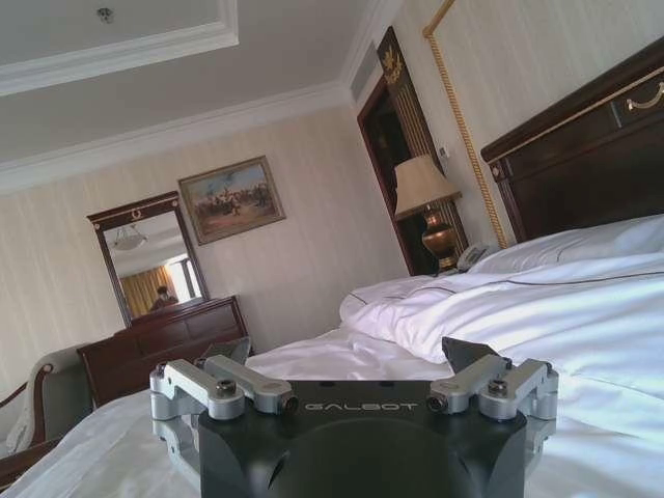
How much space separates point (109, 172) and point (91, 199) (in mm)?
267

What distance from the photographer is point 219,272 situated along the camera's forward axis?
3.485 metres

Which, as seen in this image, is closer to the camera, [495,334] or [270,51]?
[495,334]

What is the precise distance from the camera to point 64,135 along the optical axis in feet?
10.165

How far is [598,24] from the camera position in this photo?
1386mm

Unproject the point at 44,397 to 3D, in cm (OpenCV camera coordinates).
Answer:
(-178.4, 92.0, 253.8)

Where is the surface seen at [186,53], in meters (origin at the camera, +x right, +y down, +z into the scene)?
(-0.918, -1.294, 2.629)

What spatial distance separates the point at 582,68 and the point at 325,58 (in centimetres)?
225.8

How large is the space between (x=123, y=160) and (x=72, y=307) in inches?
50.50

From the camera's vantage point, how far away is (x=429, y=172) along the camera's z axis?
244.9 centimetres

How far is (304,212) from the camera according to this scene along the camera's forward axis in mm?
3657

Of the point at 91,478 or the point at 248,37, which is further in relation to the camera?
the point at 248,37

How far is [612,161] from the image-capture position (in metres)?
1.450

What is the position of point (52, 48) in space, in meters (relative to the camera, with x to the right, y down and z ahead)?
(-1.601, -1.188, 2.349)

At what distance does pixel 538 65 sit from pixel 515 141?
1.050 feet

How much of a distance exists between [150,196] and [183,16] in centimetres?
150.7

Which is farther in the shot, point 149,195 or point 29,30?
point 149,195

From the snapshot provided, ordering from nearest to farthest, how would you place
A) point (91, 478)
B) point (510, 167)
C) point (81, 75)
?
1. point (91, 478)
2. point (510, 167)
3. point (81, 75)

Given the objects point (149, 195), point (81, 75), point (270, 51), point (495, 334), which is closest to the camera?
point (495, 334)

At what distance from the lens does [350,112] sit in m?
3.804

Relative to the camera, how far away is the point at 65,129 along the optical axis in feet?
9.863

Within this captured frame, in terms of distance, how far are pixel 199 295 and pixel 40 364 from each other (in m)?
1.177

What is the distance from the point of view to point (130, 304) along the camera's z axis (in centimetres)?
329.5
